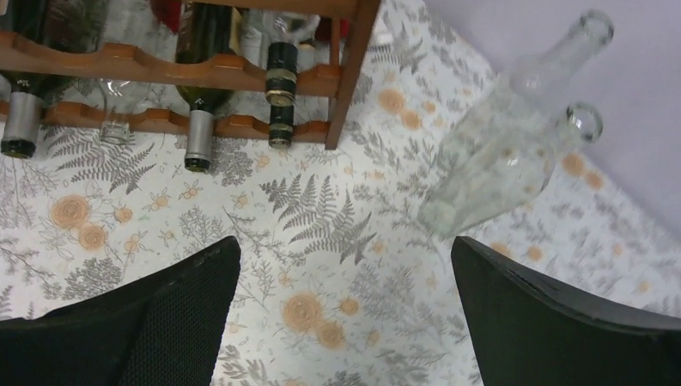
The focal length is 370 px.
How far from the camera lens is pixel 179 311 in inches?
3.82

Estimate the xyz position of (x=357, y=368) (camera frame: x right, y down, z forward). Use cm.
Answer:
(2.0, 20.1, 42.1)

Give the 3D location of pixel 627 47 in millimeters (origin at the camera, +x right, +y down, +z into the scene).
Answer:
(346, -175, 437)

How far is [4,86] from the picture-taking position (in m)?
0.437

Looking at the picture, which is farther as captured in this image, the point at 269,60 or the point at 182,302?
the point at 269,60

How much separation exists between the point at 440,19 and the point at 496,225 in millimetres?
348

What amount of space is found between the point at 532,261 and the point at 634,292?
0.156 m

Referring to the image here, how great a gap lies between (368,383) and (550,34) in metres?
0.506

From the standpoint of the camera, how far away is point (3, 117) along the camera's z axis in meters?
0.433

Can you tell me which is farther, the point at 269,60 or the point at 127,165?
the point at 127,165

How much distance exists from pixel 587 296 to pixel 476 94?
53.3 centimetres

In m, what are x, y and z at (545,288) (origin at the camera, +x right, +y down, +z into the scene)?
(0.051, 0.024, 0.090)

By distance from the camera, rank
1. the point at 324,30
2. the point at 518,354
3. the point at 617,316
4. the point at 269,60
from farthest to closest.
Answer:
1. the point at 324,30
2. the point at 269,60
3. the point at 518,354
4. the point at 617,316

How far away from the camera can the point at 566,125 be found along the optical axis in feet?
0.846

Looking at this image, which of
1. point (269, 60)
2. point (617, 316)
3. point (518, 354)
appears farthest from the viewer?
point (269, 60)

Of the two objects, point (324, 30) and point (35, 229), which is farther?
point (324, 30)

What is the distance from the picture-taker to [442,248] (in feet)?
1.580

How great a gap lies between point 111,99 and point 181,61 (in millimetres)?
93

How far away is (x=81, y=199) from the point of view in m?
0.437

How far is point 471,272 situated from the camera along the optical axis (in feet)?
0.418

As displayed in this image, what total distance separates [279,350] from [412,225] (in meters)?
0.222

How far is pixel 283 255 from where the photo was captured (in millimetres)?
450

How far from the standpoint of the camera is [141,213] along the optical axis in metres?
0.441
